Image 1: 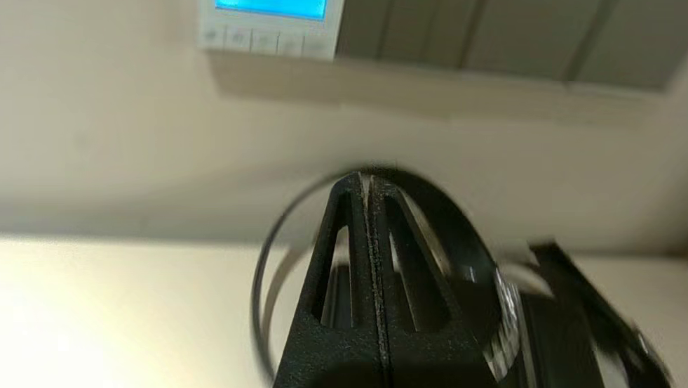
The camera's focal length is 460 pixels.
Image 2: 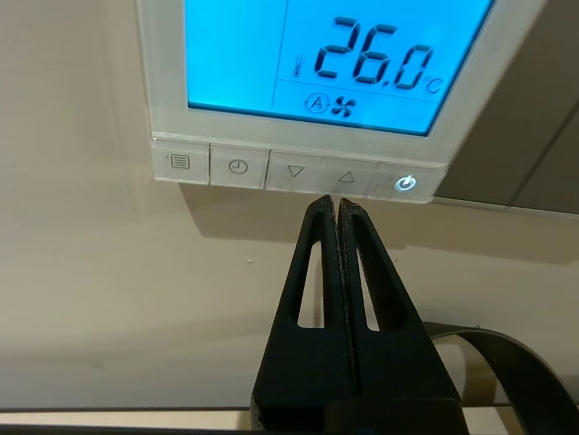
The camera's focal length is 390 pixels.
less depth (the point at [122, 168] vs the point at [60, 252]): The point at [122, 168].
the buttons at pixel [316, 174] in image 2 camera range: 11.4 cm.
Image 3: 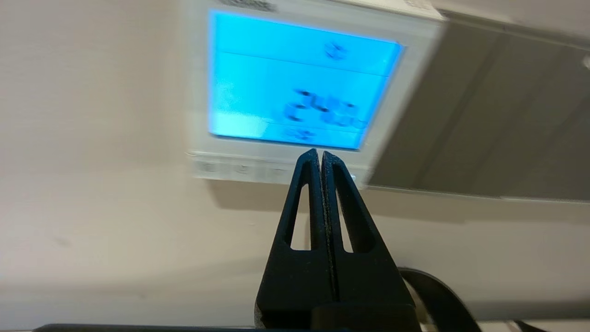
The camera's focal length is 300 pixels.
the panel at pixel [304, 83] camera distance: 11.1 cm.
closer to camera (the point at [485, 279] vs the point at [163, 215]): The point at [163, 215].
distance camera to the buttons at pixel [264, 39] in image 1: 28.1 cm.
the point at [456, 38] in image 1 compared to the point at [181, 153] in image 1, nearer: The point at [456, 38] in image 1.
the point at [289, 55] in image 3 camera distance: 10.3 cm.
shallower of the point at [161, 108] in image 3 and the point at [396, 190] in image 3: The point at [161, 108] in image 3.
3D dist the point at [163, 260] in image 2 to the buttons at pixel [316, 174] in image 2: 8.9 cm.
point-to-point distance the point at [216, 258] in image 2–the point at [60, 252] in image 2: 6.4 cm.
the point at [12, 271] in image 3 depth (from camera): 21.6 cm.
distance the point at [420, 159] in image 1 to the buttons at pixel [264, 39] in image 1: 16.4 cm.
